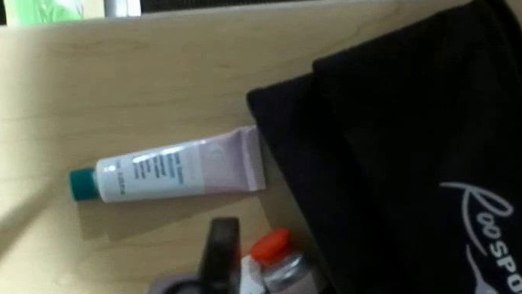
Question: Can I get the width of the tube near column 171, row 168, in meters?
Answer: That'd be about 0.019 m.

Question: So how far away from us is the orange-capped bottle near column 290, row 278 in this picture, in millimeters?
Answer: The camera is 203 mm from the orange-capped bottle near column 290, row 278.

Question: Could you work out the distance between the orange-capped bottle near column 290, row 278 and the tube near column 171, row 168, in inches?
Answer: My estimate is 2.3 in.

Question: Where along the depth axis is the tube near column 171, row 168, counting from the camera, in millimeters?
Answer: Depth: 203 mm.

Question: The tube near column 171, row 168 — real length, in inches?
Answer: It's 2.4 in long.

